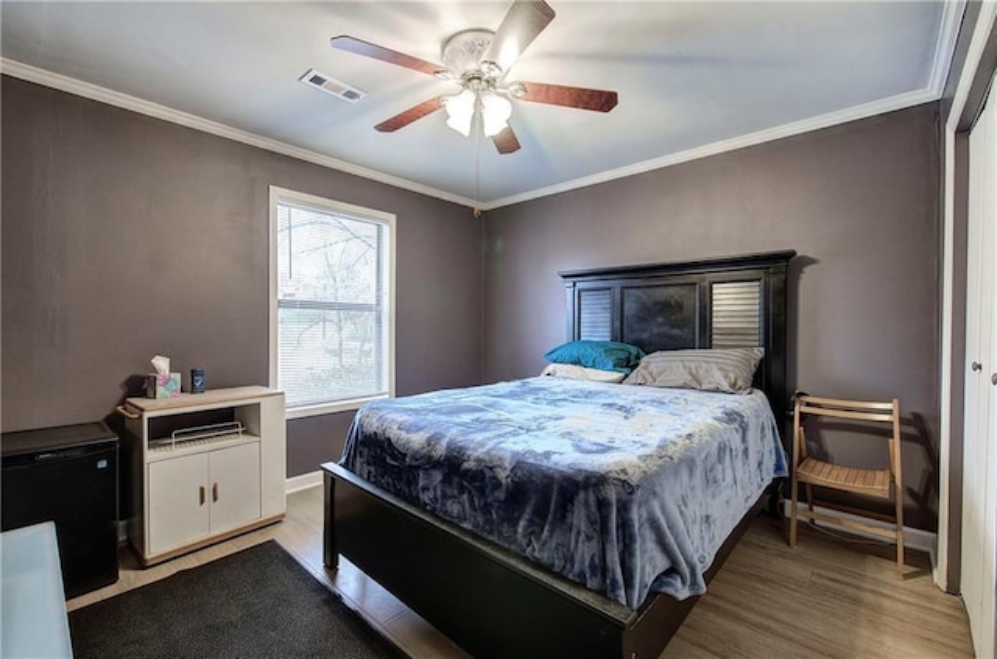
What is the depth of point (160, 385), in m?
2.598
